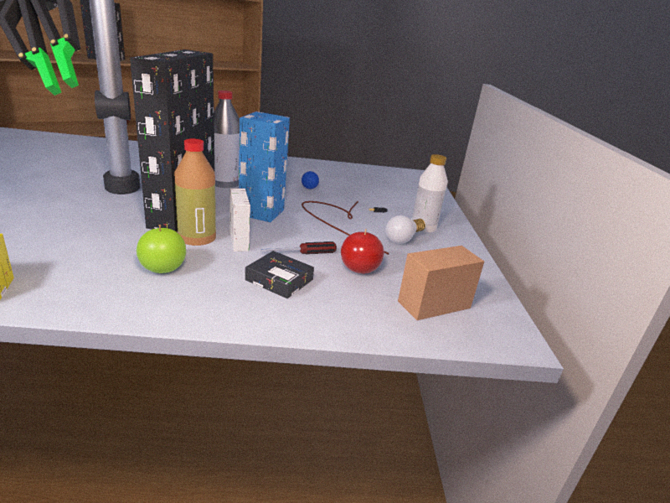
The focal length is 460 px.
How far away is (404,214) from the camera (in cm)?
103.6

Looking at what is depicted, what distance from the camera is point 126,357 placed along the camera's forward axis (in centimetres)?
158.2

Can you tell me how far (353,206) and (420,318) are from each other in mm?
416

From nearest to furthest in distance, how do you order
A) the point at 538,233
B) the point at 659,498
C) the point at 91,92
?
the point at 538,233 → the point at 659,498 → the point at 91,92

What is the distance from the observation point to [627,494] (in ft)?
4.33

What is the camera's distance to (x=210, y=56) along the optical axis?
86.0 cm

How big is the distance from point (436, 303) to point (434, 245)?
0.25 meters

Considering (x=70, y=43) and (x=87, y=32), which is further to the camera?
(x=87, y=32)

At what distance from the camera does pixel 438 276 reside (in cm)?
65.3

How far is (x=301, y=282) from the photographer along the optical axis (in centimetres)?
71.6

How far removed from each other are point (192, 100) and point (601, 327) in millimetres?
755

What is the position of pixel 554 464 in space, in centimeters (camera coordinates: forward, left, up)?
(75.2, -35.9, -34.6)

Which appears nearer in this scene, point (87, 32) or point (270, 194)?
point (270, 194)

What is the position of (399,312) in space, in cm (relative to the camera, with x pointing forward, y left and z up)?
(69.5, -9.8, -9.1)

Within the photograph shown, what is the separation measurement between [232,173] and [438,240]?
1.584 ft

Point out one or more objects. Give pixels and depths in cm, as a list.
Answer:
- box [169, 121]: 74.7 cm
- ball [310, 179]: 108.1 cm

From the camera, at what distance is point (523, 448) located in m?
0.86

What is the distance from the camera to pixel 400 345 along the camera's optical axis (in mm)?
625
